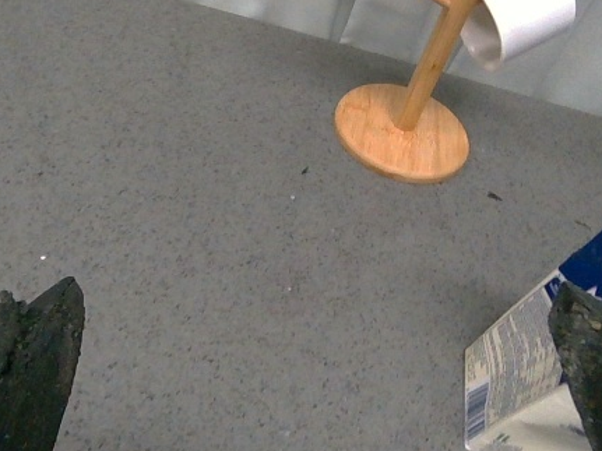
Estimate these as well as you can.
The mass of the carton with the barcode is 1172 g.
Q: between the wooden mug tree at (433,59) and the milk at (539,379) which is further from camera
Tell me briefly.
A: The wooden mug tree is further.
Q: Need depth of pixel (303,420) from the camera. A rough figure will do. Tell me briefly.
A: 339 millimetres.
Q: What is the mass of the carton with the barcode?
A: 1172 g
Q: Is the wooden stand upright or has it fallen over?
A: Upright
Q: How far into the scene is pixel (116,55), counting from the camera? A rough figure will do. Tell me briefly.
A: Around 526 millimetres.
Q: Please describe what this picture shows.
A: A speckled grey surface holds a wooden stand with a round base and a white mug hanging from it, while a carton with a barcode lies at the lower right between dark gripper fingers.
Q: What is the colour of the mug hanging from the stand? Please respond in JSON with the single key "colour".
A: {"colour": "white"}
